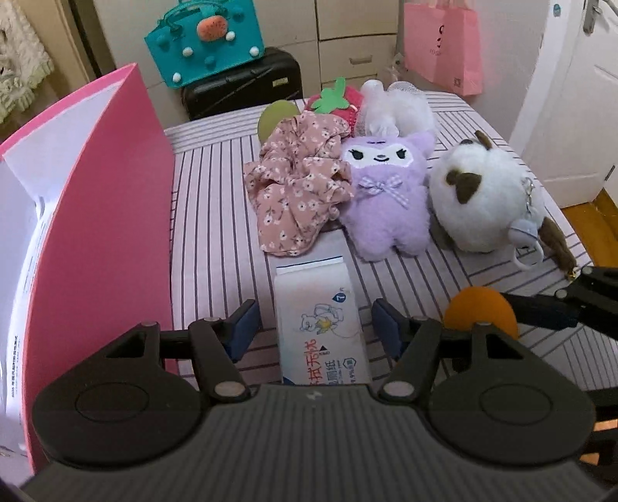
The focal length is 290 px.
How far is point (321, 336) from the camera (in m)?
0.133
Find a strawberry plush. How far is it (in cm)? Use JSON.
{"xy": [340, 102], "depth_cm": 22.6}
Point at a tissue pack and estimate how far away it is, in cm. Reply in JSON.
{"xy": [323, 328], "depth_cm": 13.5}
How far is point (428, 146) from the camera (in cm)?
20.0
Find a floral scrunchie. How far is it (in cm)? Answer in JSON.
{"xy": [297, 193], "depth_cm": 15.3}
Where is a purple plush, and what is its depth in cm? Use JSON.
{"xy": [386, 201], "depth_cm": 16.6}
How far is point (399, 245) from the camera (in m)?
0.169
